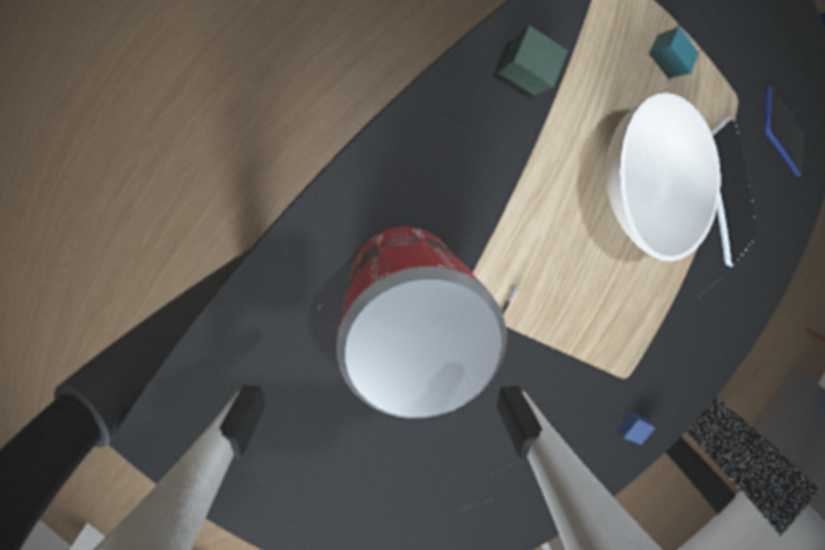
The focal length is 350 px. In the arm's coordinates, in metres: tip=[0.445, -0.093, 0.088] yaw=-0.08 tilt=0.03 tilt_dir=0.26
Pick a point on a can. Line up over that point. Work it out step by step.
Can: pixel (417, 327)
Where the gripper would land: (379, 346)
Error right in the picture: about 0.015 m
Error up in the picture: about 0.008 m
Picture right, in the arm's axes = (cos(yaw), sin(yaw)) = (cos(-0.08), sin(-0.08)) = (0.997, -0.080)
Picture up, in the arm's axes = (-sin(yaw), cos(yaw)) = (0.080, 0.997)
Move = error right * picture right + error up * picture up = 0.015 * (0.997, -0.080) + 0.008 * (0.080, 0.997) = (0.016, 0.007) m
Goal = tip + move = (0.445, -0.093) + (0.016, 0.007) = (0.461, -0.086) m
Length of the move = sqrt(0.016^2 + 0.007^2) = 0.017 m
Already lined up (within 0.02 m)? 0.017 < 0.02, so yes
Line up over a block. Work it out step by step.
Block: pixel (532, 61)
Where the gripper would land: (379, 346)
Error right in the picture: about 0.100 m
Error up in the picture: about 0.144 m
Picture right, in the arm's axes = (cos(yaw), sin(yaw)) = (cos(-0.08), sin(-0.08)) = (0.997, -0.080)
Picture up, in the arm's axes = (-sin(yaw), cos(yaw)) = (0.080, 0.997)
Move = error right * picture right + error up * picture up = 0.100 * (0.997, -0.080) + 0.144 * (0.080, 0.997) = (0.111, 0.136) m
Goal = tip + move = (0.445, -0.093) + (0.111, 0.136) = (0.556, 0.043) m
Length of the move = sqrt(0.111^2 + 0.136^2) = 0.176 m
Already lined up (within 0.02 m)? 0.176 >= 0.02, so no
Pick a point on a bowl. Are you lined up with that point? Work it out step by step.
Bowl: pixel (664, 176)
Where the gripper would land: (379, 346)
Error right in the picture: about 0.248 m
Error up in the picture: about 0.081 m
Picture right, in the arm's axes = (cos(yaw), sin(yaw)) = (cos(-0.08), sin(-0.08)) = (0.997, -0.080)
Picture up, in the arm's axes = (-sin(yaw), cos(yaw)) = (0.080, 0.997)
Move = error right * picture right + error up * picture up = 0.248 * (0.997, -0.080) + 0.081 * (0.080, 0.997) = (0.254, 0.061) m
Goal = tip + move = (0.445, -0.093) + (0.254, 0.061) = (0.699, -0.032) m
Length of the move = sqrt(0.254^2 + 0.061^2) = 0.261 m
Lined up (within 0.02 m)? 0.261 >= 0.02, so no
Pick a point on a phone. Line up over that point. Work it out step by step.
Phone: pixel (733, 192)
Where the gripper would land: (379, 346)
Error right in the picture: about 0.370 m
Error up in the picture: about 0.079 m
Picture right, in the arm's axes = (cos(yaw), sin(yaw)) = (cos(-0.08), sin(-0.08)) = (0.997, -0.080)
Picture up, in the arm's axes = (-sin(yaw), cos(yaw)) = (0.080, 0.997)
Move = error right * picture right + error up * picture up = 0.370 * (0.997, -0.080) + 0.079 * (0.080, 0.997) = (0.375, 0.049) m
Goal = tip + move = (0.445, -0.093) + (0.375, 0.049) = (0.820, -0.044) m
Length of the move = sqrt(0.375^2 + 0.049^2) = 0.378 m
Already lined up (within 0.02 m)? 0.378 >= 0.02, so no
